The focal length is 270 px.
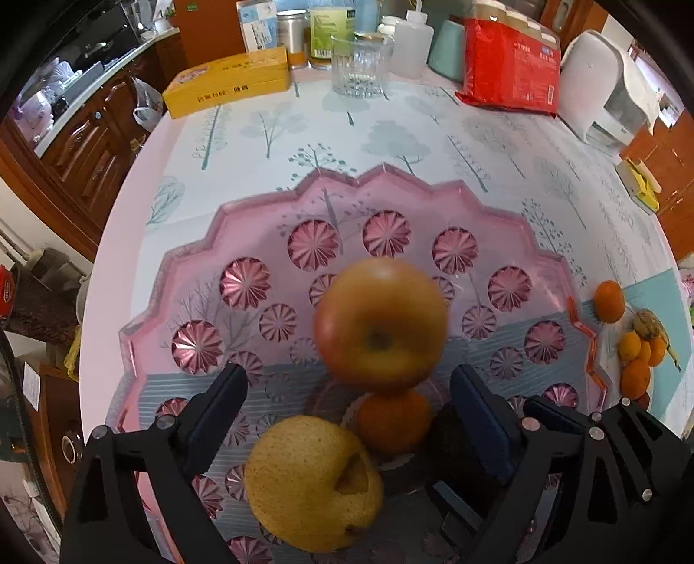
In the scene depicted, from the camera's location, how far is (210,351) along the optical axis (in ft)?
0.41

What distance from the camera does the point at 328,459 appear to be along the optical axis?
93 millimetres

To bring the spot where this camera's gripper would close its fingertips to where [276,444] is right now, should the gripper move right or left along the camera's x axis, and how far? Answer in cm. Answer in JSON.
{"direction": "left", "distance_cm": 2.8}

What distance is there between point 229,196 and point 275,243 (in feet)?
0.37

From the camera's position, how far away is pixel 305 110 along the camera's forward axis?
0.26m

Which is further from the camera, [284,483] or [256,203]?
[256,203]

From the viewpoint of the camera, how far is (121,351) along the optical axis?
0.09 meters

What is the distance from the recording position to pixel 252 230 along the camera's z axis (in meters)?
0.13

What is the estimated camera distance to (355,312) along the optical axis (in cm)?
10.8

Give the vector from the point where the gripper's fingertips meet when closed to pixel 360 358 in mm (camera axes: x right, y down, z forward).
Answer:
(7, -8, -20)

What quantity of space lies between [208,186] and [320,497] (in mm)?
253

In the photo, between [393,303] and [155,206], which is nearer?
[393,303]

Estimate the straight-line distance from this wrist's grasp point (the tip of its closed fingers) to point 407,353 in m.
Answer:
0.04

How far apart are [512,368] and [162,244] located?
0.28 m

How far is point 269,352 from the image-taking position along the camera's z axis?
0.484 feet

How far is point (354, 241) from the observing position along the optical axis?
150 mm

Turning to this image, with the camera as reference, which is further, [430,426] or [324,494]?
[430,426]

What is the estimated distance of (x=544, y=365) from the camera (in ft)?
0.42

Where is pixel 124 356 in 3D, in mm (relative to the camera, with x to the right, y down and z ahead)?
(-106, 30, 93)

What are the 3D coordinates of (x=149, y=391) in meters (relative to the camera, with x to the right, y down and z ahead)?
(-0.096, 0.048, 0.099)

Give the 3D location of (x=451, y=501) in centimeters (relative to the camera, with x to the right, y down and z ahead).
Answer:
(4.5, 8.9, 8.2)

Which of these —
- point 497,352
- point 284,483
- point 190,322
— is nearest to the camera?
point 284,483

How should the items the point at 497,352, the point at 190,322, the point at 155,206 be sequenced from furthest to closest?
the point at 155,206, the point at 497,352, the point at 190,322

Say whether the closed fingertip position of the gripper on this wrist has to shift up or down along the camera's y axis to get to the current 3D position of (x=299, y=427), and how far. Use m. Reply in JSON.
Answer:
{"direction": "down", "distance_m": 0.022}

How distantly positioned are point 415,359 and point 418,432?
1.72 inches

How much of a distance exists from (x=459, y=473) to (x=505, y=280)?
0.371ft

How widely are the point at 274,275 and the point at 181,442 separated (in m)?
0.10
